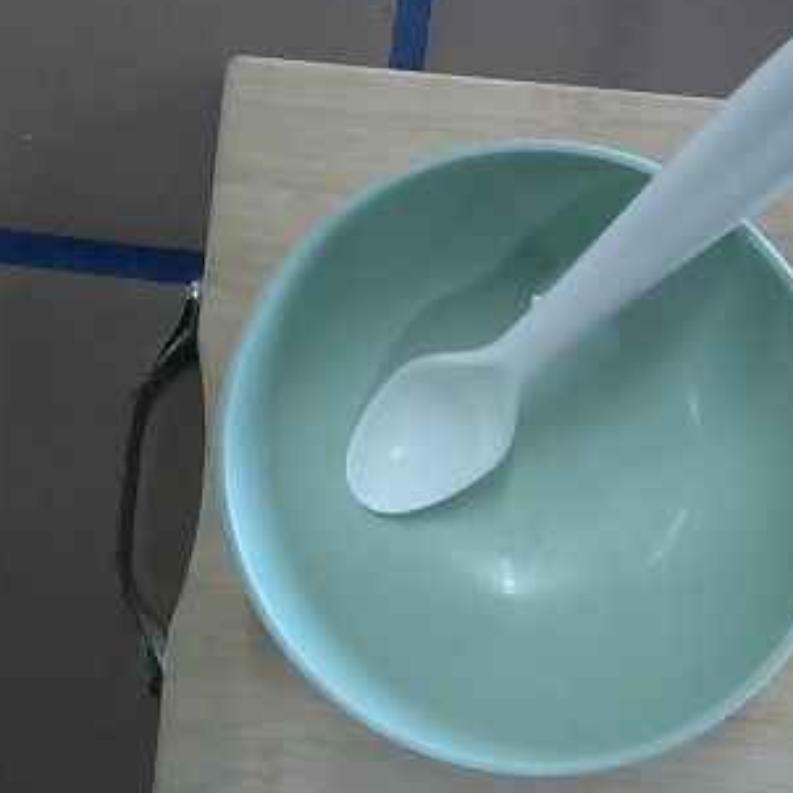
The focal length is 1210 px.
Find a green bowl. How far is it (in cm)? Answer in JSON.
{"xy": [586, 607], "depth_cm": 29.8}
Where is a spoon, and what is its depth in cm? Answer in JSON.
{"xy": [437, 429], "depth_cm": 29.9}
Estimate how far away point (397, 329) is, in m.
0.30
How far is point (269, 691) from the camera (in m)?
0.34
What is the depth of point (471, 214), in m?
0.28
